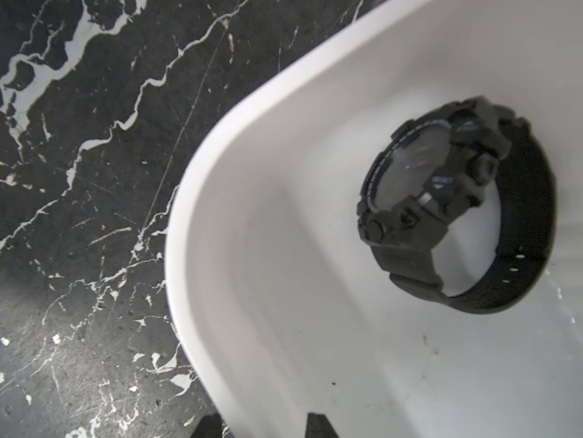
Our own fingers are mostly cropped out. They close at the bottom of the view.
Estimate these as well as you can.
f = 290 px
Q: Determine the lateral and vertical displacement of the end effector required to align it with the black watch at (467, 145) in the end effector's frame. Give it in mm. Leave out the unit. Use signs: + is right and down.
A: [64, -77]
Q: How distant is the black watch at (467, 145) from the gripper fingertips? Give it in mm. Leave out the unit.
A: 107
